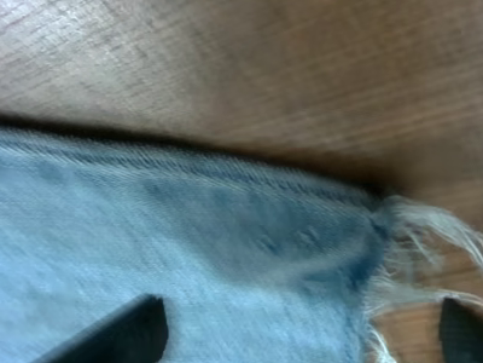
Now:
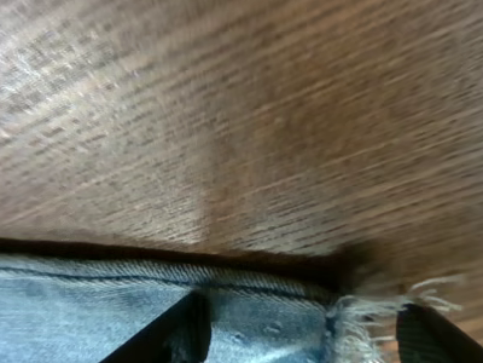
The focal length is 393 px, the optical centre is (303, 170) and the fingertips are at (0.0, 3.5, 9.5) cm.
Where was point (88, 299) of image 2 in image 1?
[106, 184]
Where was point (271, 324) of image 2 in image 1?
[302, 228]
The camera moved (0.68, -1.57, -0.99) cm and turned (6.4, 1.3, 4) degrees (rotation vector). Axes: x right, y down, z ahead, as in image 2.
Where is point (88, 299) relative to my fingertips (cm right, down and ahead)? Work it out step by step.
In image 1: (106, 184)
Lens distortion: small
Corrected for the turn = (106, 184) rotated by (-6.4, -1.3, -4) degrees = (95, 243)
Parallax in y = 243 - 299 = -56 px
Pixels from centre = 243 - 170 = 73 px
Depth = (focal length * move down - pixels from centre * move ahead) / parallax = (393 * (-1.57) - 73 * (-0.99)) / (-56) = (-617.01 - (-72.27)) / (-56) = -544.74 / (-56) = 9.7 cm
Right of the camera = (x - centre x) * depth / focal length = (88 - 303) * 9.7 / 393 = -5.3 cm
Down from the camera = (y - centre y) * depth / focal length = (299 - 170) * 9.7 / 393 = 3.2 cm
From the fingertips = (right, down, depth) - fingertips = (-5.3, 3.2, 9.7) - (0.0, 3.5, 9.5) = (-5.3, -0.3, 0.2) cm
Between the fingers? no
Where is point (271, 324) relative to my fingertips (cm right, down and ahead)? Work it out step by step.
In image 1: (302, 228)
Lens distortion: small
Corrected for the turn = (302, 228) rotated by (-6.4, -1.3, -4) degrees = (299, 274)
Parallax in y = 274 - 324 = -50 px
Pixels from centre = 274 - 170 = 104 px
Depth = (focal length * move down - pixels from centre * move ahead) / parallax = (393 * (-1.57) - 104 * (-0.99)) / (-50) = (-617.01 - (-102.96)) / (-50) = -514.05 / (-50) = 10.3 cm
Right of the camera = (x - centre x) * depth / focal length = (271 - 303) * 10.3 / 393 = -0.8 cm
Down from the camera = (y - centre y) * depth / focal length = (324 - 170) * 10.3 / 393 = 4.0 cm
From the fingertips = (right, down, depth) - fingertips = (-0.8, 4.0, 10.3) - (0.0, 3.5, 9.5) = (-0.8, 0.5, 0.8) cm
Between the fingers? maybe
